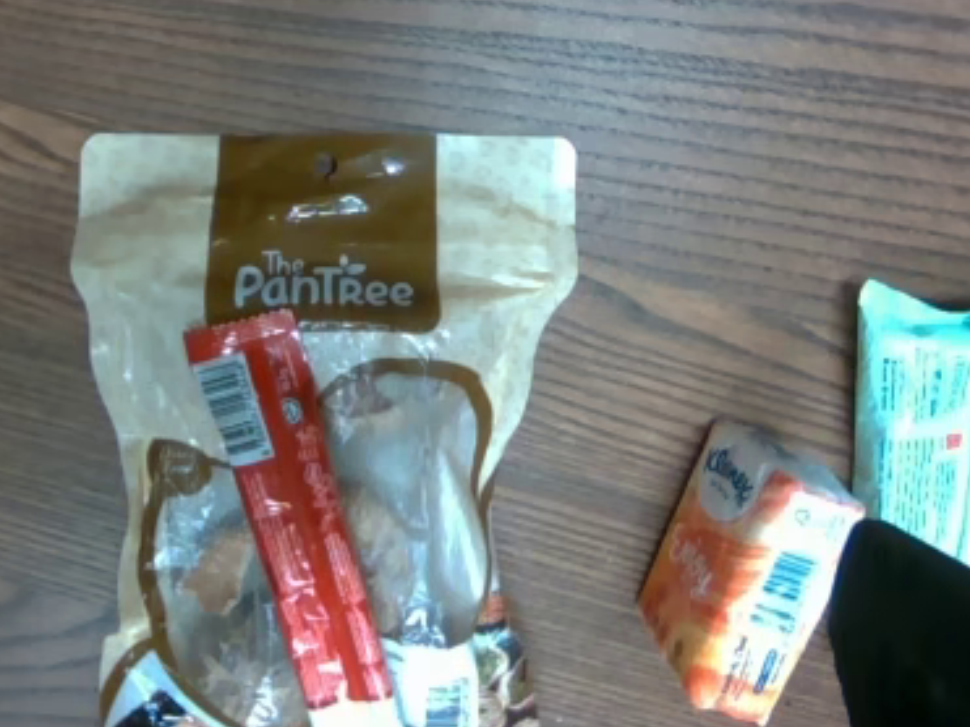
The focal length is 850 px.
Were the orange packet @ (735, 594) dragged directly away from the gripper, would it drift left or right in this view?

right

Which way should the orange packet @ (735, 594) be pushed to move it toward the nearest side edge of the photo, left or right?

right

